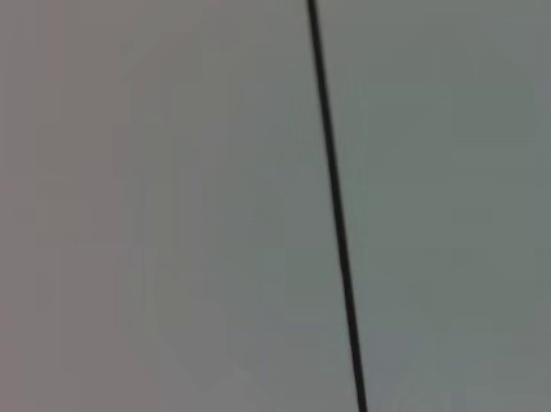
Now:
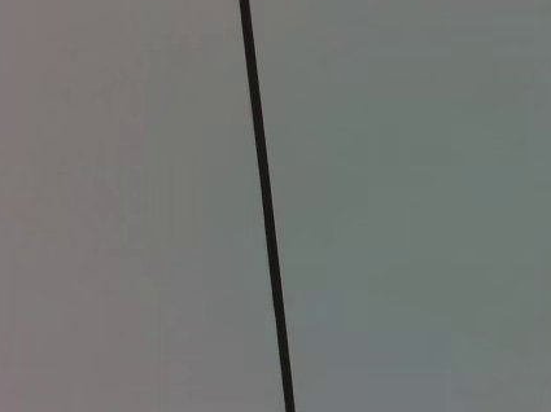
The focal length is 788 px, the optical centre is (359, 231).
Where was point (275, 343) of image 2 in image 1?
[342, 303]
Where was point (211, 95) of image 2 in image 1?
[280, 63]
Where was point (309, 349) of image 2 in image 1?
[375, 308]
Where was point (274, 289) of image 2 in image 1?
[340, 251]
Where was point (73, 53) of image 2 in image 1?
[149, 25]
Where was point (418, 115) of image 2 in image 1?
[480, 79]
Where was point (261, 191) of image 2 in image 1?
[327, 155]
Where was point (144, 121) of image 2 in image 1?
[216, 89]
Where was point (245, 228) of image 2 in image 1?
[313, 192]
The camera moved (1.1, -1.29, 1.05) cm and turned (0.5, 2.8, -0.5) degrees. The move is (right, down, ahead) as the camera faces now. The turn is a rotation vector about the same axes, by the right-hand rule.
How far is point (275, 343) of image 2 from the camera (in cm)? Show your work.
In image 1: (342, 303)
Lens distortion: small
Without the rotation = (342, 303) rotated by (-0.5, -2.8, 0.5) degrees = (303, 310)
Parallax in y = 310 - 343 = -33 px
Pixels from centre = 310 - 231 = 79 px
Depth = (focal length · move down - pixels from centre · move ahead) / parallax = (788 · (-1.29) - 79 · 1.05) / (-33) = (-1016.52 - 82.95) / (-33) = -1099.47 / (-33) = 33.3 cm
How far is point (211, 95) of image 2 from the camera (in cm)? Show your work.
In image 1: (280, 63)
Lens distortion: small
Without the rotation = (280, 63) rotated by (-0.5, -2.8, 0.5) degrees = (243, 68)
Parallax in x = 243 - 211 = 32 px
Pixels from centre = 243 - 359 = -116 px
Depth = (focal length · move right - pixels from centre · move ahead) / parallax = (788 · 1.1 - (-116) · 1.05) / 32 = (866.8 - (-121.8)) / 32 = 988.6 / 32 = 30.9 cm
